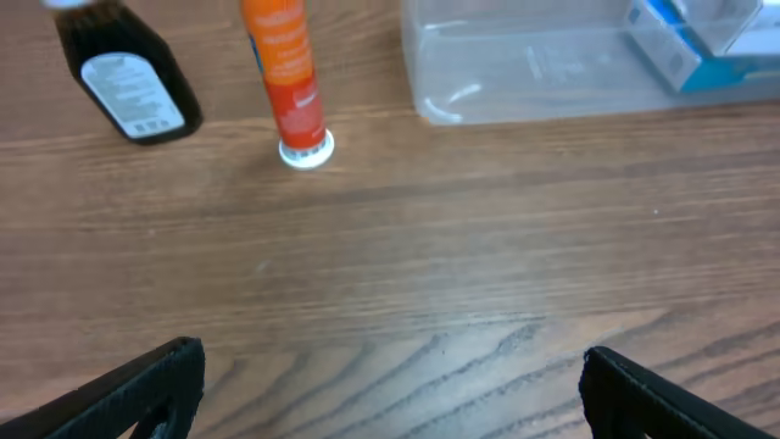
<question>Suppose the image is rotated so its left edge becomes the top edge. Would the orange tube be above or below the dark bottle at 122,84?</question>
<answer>Below.</answer>
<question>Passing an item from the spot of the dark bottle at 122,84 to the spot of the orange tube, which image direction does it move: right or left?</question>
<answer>Right.</answer>
